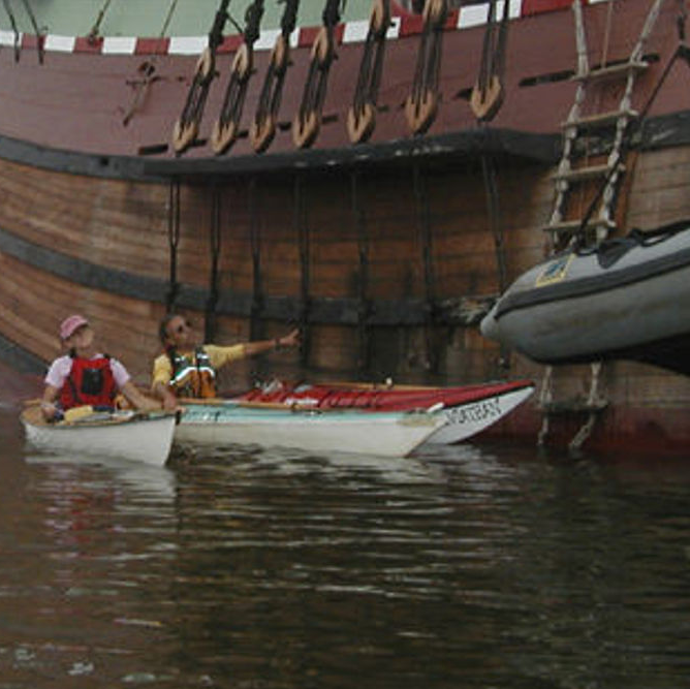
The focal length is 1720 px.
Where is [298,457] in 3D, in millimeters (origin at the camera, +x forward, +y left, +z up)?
(12844, 351, -838)

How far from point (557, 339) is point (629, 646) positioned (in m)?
5.16

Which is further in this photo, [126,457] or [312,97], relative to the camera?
[312,97]

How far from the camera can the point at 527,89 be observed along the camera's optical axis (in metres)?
13.3

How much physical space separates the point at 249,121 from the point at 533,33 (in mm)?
3271

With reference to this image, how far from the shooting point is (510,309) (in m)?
11.2

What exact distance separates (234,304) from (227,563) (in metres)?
7.85

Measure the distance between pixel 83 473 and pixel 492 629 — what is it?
6152 millimetres

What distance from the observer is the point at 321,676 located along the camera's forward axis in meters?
5.31

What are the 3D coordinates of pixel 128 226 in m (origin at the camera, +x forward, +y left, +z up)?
(16.55, 2.10, 1.14)

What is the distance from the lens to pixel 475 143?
41.0ft

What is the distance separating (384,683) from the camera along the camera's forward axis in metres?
5.21

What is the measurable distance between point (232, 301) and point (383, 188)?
2.03m

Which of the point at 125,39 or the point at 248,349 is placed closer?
the point at 248,349

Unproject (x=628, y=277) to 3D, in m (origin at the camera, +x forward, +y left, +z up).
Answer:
(10.31, -1.69, 0.40)

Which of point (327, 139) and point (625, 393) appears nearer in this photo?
point (625, 393)

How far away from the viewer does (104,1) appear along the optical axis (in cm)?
1727

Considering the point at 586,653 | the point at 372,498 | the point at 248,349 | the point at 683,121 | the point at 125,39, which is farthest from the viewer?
the point at 125,39

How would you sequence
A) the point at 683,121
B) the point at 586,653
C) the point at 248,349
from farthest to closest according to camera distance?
1. the point at 248,349
2. the point at 683,121
3. the point at 586,653

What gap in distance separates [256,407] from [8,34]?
23.8ft

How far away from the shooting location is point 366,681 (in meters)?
5.24

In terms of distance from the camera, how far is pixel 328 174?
46.6 feet

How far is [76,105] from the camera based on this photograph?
681 inches
